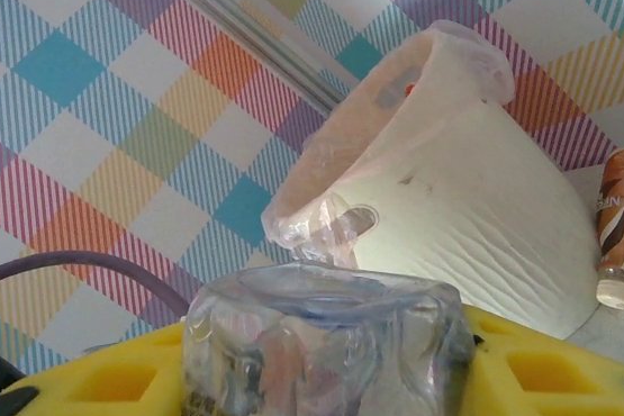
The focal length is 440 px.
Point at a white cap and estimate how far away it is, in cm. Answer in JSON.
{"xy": [615, 294], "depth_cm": 41.0}
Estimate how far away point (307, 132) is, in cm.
77.9
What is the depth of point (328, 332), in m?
0.063
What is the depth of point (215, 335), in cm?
6.7
